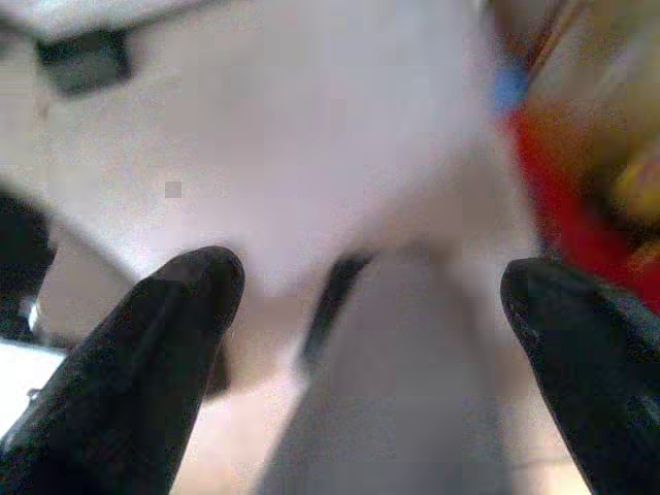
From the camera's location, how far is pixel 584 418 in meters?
0.072

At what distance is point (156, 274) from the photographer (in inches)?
3.07

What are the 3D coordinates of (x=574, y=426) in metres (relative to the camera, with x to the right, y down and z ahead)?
(0.044, 0.033, 0.074)

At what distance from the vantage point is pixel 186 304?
0.072 m

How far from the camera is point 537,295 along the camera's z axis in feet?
0.281

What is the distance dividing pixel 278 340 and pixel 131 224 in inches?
10.74

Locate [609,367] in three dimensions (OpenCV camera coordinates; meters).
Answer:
(0.045, 0.020, 0.067)

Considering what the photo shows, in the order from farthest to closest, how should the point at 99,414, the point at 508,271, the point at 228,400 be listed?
the point at 228,400 → the point at 508,271 → the point at 99,414

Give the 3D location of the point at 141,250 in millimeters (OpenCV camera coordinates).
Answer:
(-269, 10, 598)

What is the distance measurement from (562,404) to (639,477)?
1.8 cm

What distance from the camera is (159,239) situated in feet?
1.958

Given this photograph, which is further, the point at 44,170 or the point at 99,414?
the point at 44,170

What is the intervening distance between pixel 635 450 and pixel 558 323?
23mm

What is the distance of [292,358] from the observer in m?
0.554

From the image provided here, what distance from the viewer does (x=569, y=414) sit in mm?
76

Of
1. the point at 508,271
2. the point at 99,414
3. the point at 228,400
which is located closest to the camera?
the point at 99,414

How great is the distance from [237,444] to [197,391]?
546 mm

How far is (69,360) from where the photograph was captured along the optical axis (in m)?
0.060

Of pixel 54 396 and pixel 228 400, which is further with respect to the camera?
pixel 228 400

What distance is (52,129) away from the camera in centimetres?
63.3

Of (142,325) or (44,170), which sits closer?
(142,325)

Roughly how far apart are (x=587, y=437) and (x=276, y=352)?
0.515 meters
